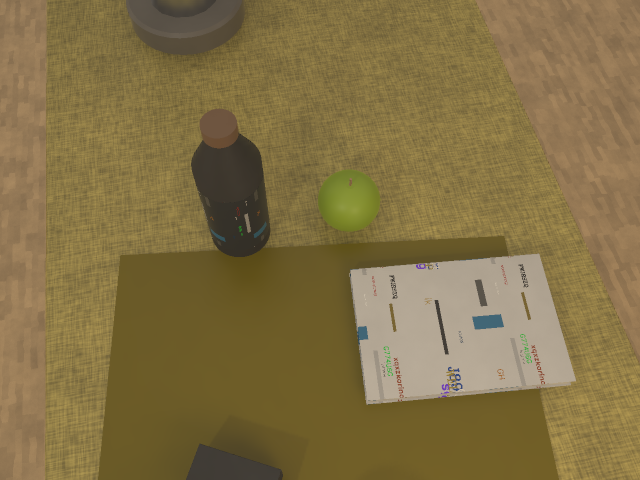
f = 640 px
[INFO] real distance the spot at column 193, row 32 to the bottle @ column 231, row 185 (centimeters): 30.4
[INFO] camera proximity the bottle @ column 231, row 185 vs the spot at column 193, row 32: bottle @ column 231, row 185
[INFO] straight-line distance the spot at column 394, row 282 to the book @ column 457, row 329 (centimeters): 7.4
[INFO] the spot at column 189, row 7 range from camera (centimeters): 75.4
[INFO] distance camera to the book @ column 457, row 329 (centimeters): 59.9
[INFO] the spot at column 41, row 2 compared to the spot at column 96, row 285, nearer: spot at column 96, row 285
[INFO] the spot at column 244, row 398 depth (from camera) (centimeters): 58.1
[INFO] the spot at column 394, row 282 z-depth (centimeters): 62.1
